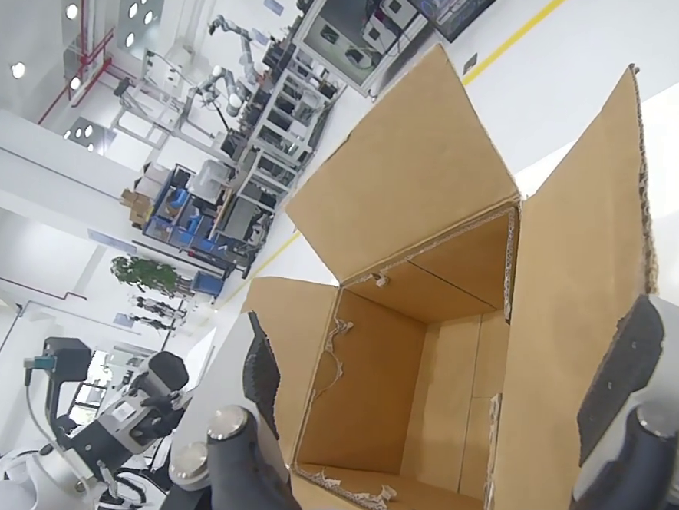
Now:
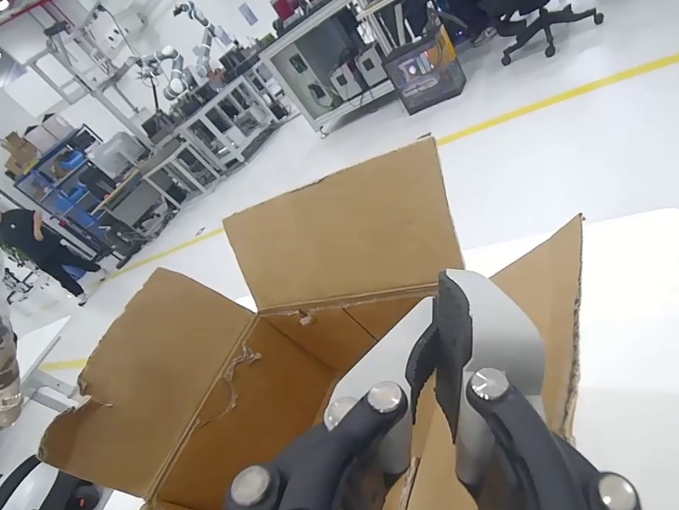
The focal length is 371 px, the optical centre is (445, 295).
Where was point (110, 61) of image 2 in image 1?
[175, 99]
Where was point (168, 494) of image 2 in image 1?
[306, 457]
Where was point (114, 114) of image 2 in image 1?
[196, 146]
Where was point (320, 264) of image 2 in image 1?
[375, 222]
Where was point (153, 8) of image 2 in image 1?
[194, 35]
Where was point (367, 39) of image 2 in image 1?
out of view
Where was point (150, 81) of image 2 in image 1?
[213, 105]
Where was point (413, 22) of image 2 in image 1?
out of view
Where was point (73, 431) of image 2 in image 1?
hidden
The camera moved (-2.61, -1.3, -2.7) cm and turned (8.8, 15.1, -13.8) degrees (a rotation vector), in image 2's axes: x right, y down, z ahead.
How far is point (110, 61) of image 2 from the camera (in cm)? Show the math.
Same point in image 1: (175, 99)
Lens distortion: too large to triangulate
Depth by eye ~ 397.5 cm
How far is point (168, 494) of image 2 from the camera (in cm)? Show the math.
Same point in image 1: (306, 457)
Lens distortion: too large to triangulate
Depth by eye ~ 36.8 cm
